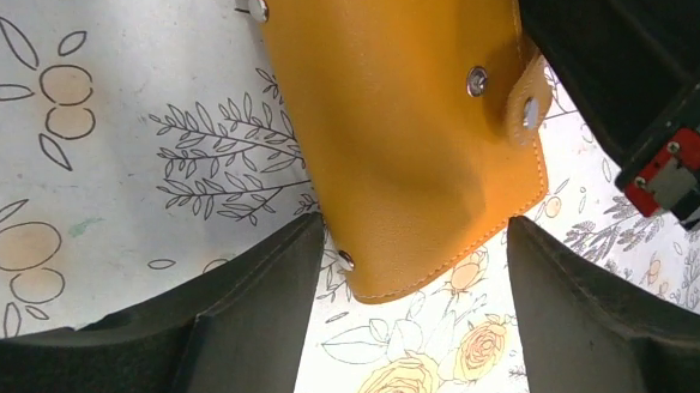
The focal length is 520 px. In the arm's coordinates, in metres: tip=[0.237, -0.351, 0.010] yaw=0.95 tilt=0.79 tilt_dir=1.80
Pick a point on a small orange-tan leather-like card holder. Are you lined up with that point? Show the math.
Small orange-tan leather-like card holder: pixel (409, 67)
Spot straight below the gripper: (413, 224)
Offset right in the picture: about -0.003 m
Offset up in the picture: about 0.046 m
Picture right, in the arm's axes = (cos(yaw), sin(yaw)) = (cos(0.95), sin(0.95)) = (0.582, 0.813)
Picture up, in the arm's axes = (-sin(yaw), cos(yaw)) = (-0.813, 0.582)
Move = offset right * picture right + offset up * picture up = -0.003 * (0.582, 0.813) + 0.046 * (-0.813, 0.582) = (-0.039, 0.024) m
New position = tip + move = (0.237, -0.351) + (-0.039, 0.024) = (0.198, -0.327) m
Length of the move = sqrt((-0.039)^2 + 0.024^2) = 0.046 m
Lined up (within 0.02 m)? 0.046 >= 0.02, so no
